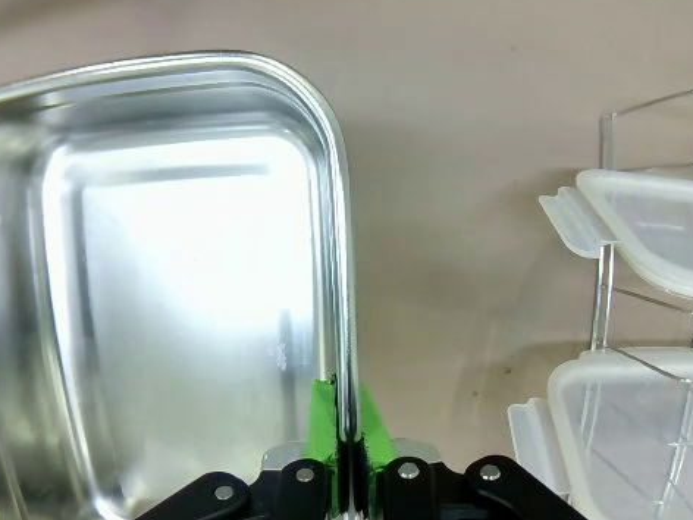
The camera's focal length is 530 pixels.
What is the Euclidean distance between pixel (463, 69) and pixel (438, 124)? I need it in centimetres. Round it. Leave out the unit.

4

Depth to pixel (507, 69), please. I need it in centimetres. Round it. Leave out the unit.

32

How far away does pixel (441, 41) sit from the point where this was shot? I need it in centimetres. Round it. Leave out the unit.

32

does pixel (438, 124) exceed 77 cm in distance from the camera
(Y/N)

N.

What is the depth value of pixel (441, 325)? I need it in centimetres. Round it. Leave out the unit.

33

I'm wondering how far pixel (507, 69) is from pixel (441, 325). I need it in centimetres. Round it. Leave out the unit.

17

